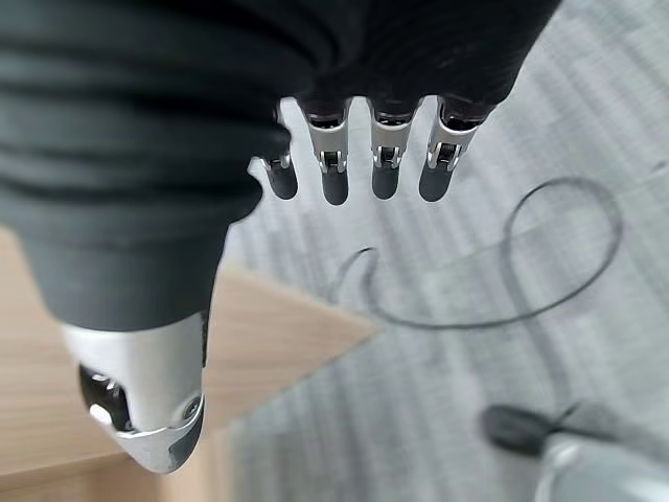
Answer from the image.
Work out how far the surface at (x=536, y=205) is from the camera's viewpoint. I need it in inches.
23.4 inches.
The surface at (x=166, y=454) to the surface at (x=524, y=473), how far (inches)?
24.2 inches.
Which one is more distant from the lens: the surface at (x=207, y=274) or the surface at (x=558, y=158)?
The surface at (x=558, y=158).
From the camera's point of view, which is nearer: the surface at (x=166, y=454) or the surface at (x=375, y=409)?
The surface at (x=166, y=454).
